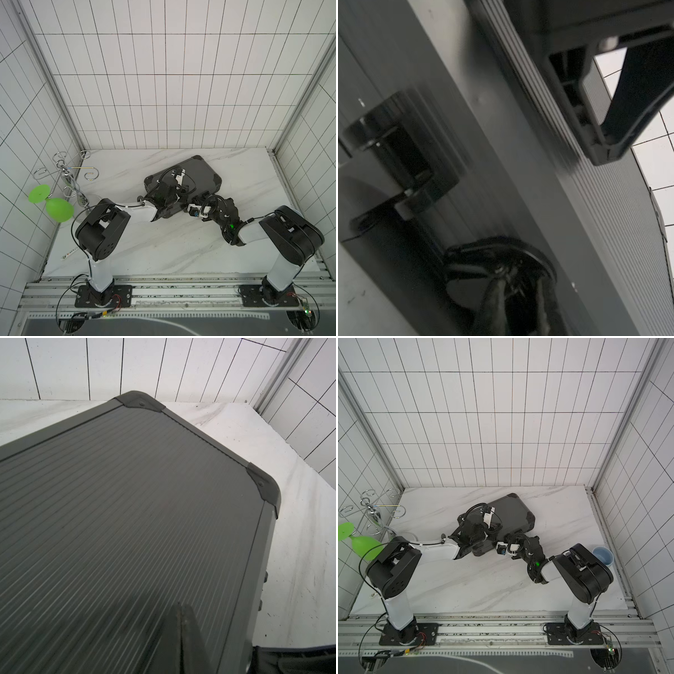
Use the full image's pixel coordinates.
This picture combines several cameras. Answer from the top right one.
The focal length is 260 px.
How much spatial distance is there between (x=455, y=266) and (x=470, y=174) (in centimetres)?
4.4

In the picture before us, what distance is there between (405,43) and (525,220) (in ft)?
0.203

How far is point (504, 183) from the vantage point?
82mm

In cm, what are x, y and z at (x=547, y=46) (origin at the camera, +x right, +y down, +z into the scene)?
(1.0, -2.9, 6.2)

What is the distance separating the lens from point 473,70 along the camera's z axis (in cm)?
7.4

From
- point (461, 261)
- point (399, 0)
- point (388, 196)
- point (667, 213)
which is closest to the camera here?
point (399, 0)

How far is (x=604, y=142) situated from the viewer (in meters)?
0.110

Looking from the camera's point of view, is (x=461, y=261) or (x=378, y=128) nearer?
(x=378, y=128)

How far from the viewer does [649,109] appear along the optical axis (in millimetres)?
94

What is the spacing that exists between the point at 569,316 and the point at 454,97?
9.1cm

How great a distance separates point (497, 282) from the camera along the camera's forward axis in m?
0.092

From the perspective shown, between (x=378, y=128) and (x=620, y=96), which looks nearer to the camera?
(x=378, y=128)

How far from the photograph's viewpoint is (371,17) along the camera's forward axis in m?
0.072

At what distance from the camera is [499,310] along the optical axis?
0.264 ft

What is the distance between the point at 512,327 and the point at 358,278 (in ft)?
0.255

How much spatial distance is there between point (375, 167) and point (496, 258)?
5.2 centimetres

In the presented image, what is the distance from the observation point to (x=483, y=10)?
8.2 centimetres

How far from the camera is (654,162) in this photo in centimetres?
42.8

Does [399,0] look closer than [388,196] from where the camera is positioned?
Yes

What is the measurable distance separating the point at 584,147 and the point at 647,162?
38.8 cm

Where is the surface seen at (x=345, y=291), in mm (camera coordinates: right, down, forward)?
(-71, 50, 125)

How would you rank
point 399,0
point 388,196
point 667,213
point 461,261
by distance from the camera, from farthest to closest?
1. point 667,213
2. point 461,261
3. point 388,196
4. point 399,0

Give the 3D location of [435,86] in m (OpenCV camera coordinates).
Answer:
(-0.020, -0.022, 0.073)
